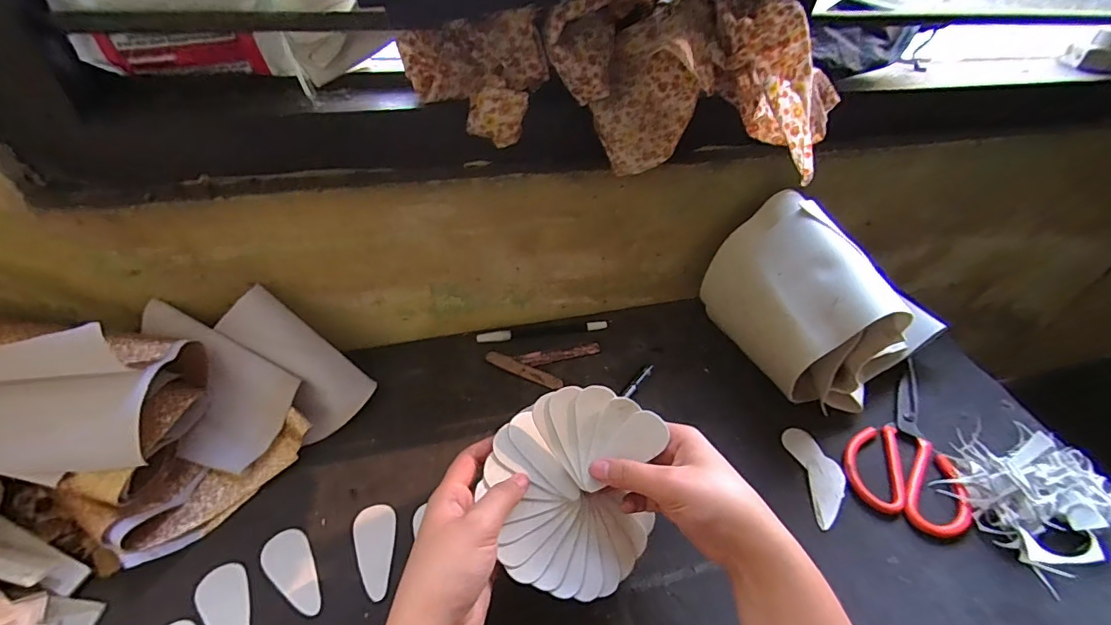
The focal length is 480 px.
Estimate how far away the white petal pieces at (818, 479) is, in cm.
43.9
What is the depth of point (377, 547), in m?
0.373
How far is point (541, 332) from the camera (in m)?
0.537
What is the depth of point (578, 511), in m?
0.324
